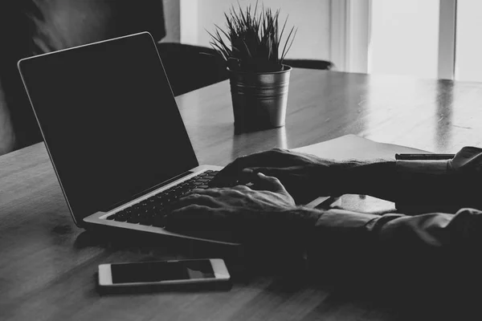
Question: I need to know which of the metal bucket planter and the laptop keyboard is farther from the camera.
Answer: The metal bucket planter.

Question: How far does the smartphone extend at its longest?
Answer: 0.13 m.

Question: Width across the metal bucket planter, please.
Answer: 0.12 m.

